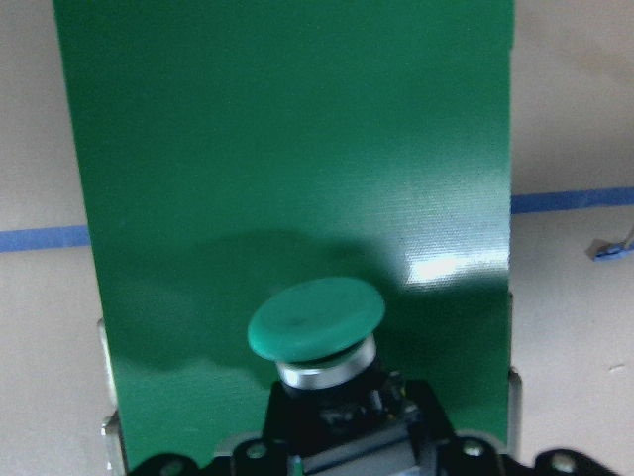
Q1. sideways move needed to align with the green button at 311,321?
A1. 1.5 centimetres to the left

